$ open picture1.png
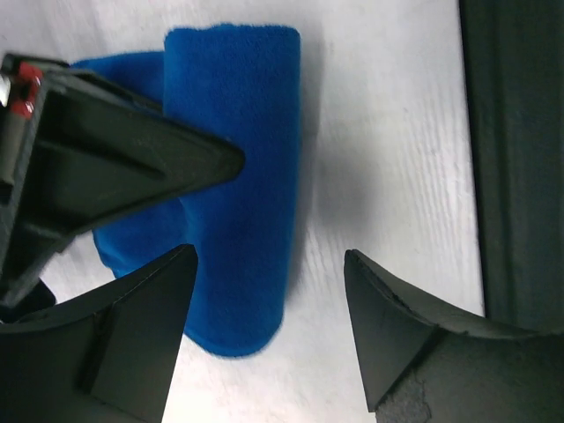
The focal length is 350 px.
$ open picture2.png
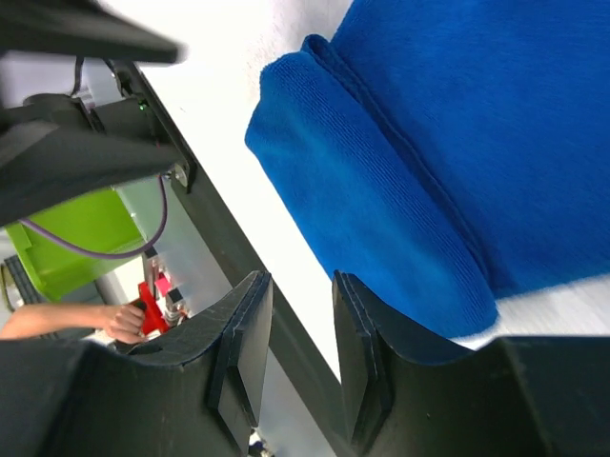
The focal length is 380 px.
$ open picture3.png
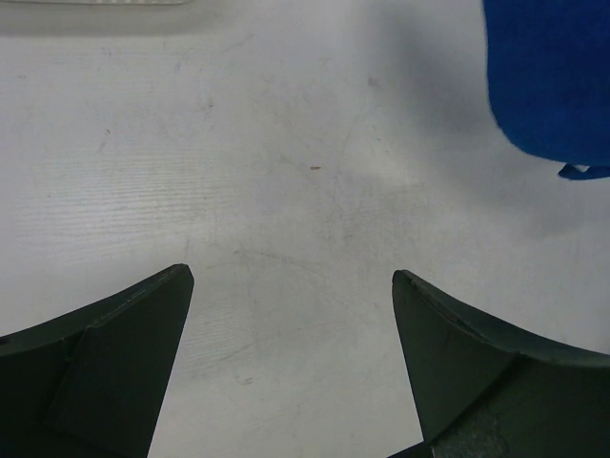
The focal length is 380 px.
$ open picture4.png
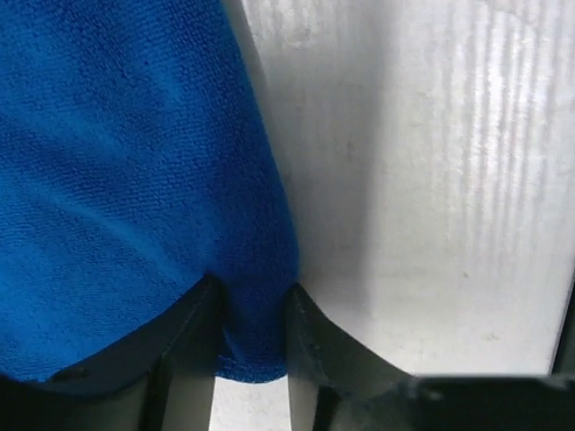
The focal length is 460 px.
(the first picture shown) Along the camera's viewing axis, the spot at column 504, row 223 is 18 cm out.
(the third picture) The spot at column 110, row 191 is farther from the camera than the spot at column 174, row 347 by 20 cm.
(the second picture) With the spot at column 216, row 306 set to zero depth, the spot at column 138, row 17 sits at 27 cm.
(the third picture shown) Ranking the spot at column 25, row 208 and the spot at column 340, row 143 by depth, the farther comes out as the spot at column 340, row 143.
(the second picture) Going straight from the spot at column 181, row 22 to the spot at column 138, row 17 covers 10 cm.
